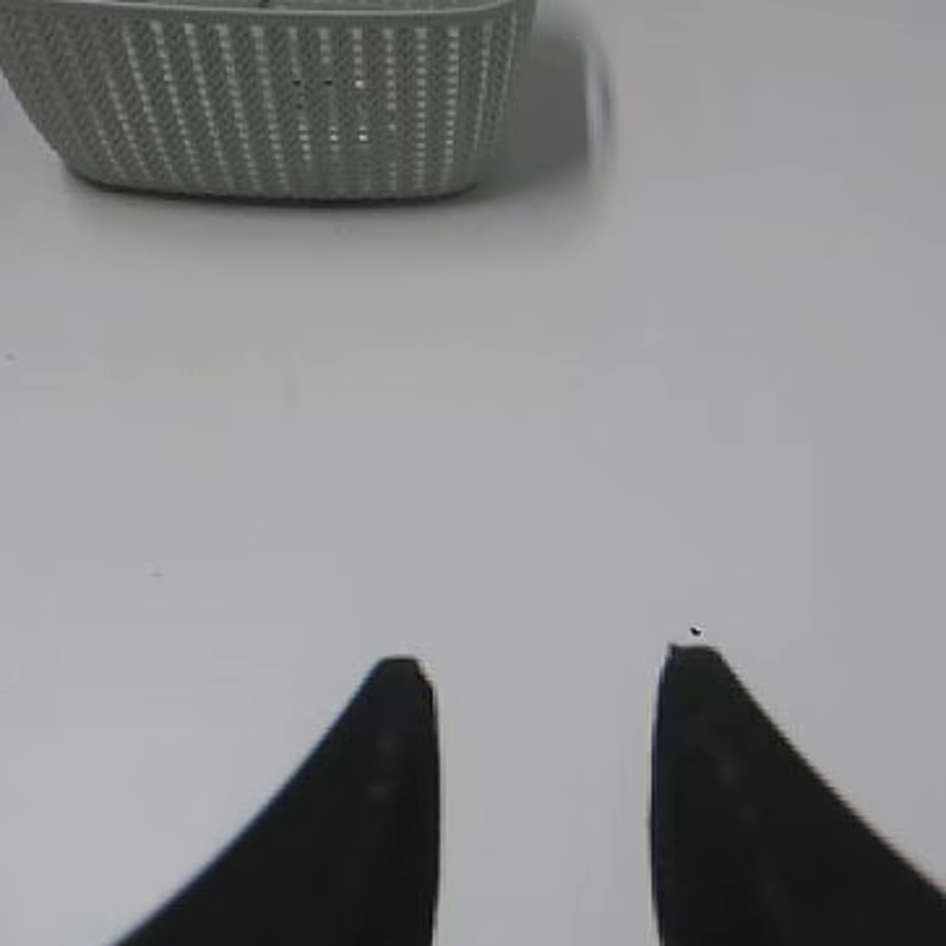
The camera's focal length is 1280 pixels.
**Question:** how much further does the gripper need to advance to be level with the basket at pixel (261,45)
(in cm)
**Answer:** 35.1

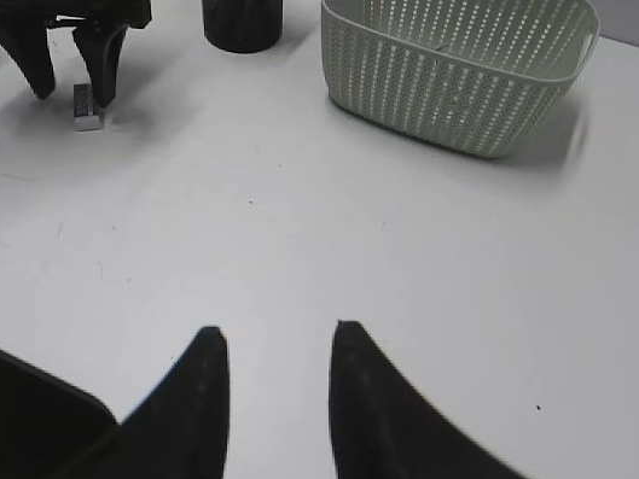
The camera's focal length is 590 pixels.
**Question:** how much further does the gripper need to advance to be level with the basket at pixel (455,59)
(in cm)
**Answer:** 33.2

